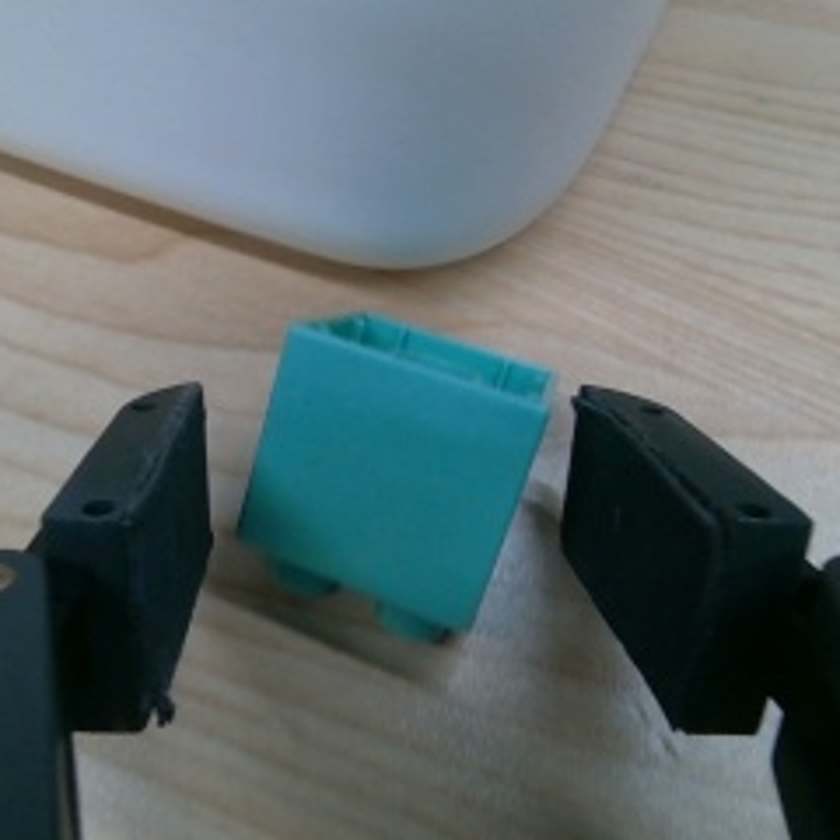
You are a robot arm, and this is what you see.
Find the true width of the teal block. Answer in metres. 0.031
